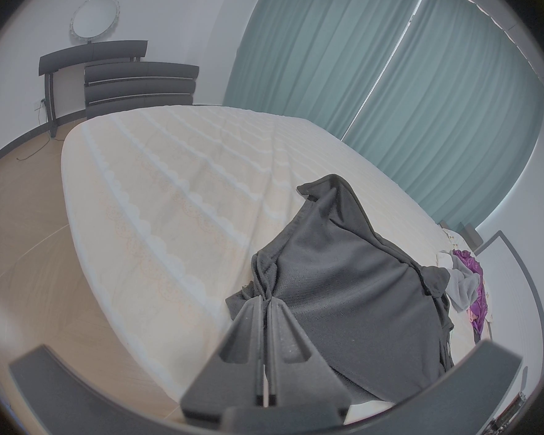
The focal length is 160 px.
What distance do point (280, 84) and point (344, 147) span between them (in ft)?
3.682

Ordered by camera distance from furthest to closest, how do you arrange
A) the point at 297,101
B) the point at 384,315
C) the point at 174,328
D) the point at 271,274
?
the point at 297,101, the point at 384,315, the point at 271,274, the point at 174,328

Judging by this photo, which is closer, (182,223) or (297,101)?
(182,223)

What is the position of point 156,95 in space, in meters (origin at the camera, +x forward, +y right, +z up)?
(1.143, -1.163, 1.256)

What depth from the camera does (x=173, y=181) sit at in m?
0.200

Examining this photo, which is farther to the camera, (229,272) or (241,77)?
(241,77)

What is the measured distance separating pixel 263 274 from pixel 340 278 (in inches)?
4.03

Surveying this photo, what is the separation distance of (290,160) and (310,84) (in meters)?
1.487

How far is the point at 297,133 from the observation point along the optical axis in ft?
2.164

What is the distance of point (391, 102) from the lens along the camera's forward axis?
991 millimetres

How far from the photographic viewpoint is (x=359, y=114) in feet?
3.897

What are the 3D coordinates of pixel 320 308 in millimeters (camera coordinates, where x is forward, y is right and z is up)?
(147, 50, -92)

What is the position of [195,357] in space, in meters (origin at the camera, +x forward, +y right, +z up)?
(0.092, -0.060, -0.111)

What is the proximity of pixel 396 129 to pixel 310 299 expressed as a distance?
1637mm

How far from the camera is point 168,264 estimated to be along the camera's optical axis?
132mm

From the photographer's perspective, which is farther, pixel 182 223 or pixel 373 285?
pixel 373 285

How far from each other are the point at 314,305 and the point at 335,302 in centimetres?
3.0

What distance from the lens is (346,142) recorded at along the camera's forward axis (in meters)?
1.377

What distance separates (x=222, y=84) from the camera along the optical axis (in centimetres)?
163.1

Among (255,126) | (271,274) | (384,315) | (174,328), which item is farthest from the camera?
(255,126)

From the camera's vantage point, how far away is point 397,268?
0.253m

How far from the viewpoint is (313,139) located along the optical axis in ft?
2.334

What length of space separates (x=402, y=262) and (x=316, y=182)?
25.5 centimetres
